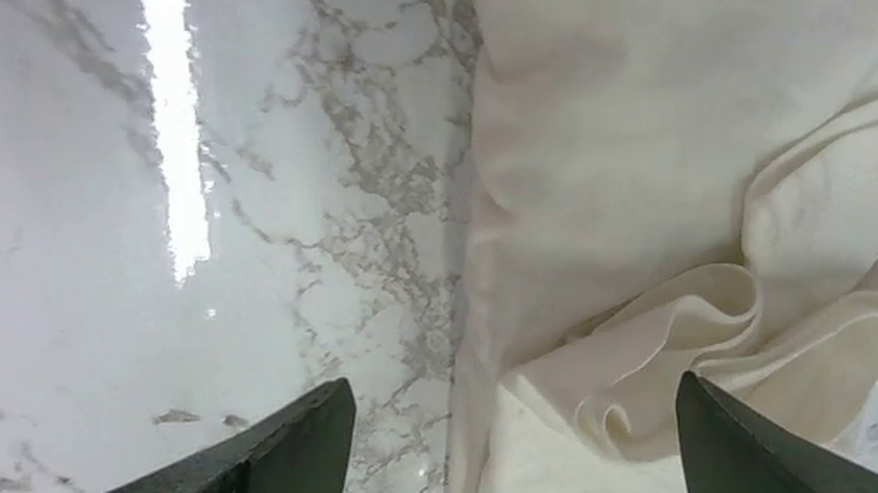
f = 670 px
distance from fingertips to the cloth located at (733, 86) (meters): 0.104
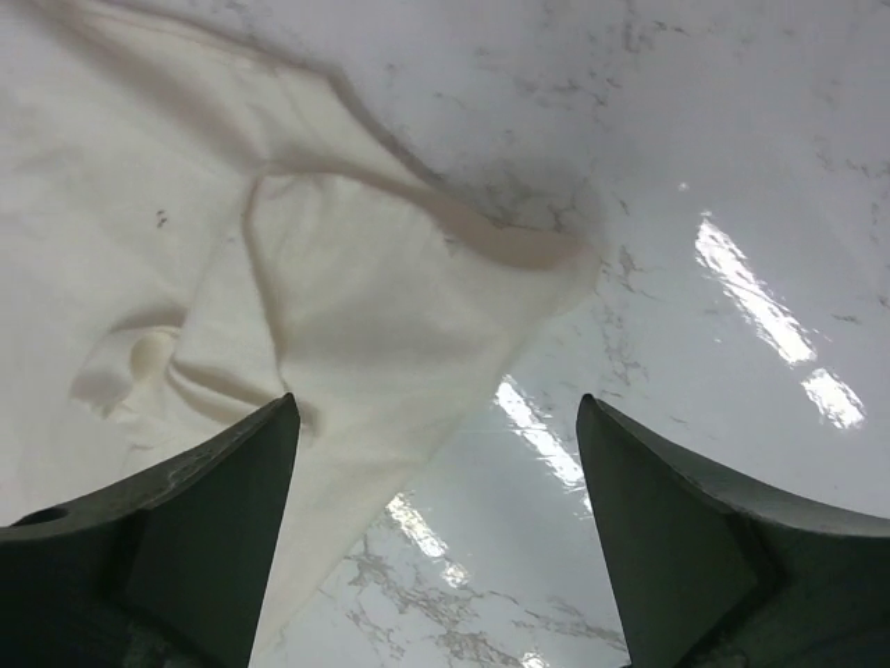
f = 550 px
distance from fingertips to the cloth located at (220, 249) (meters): 0.163
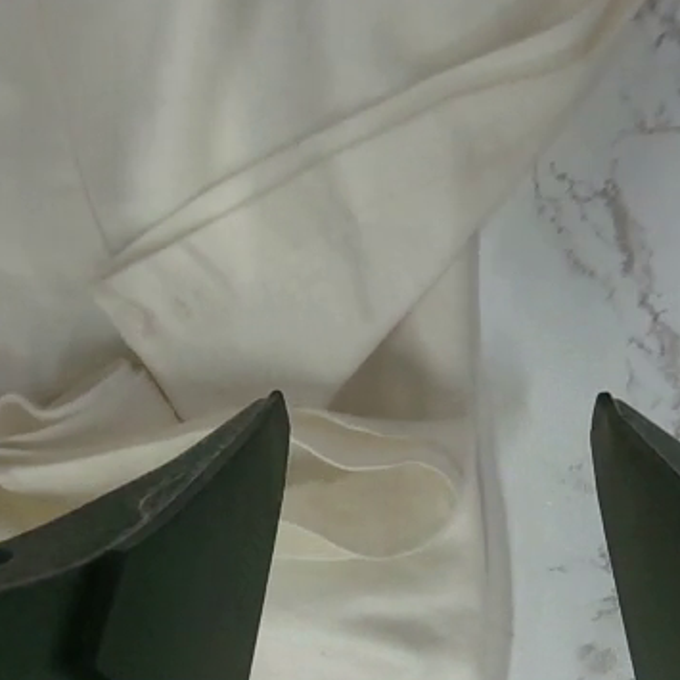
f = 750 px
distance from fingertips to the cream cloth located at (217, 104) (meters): 0.109
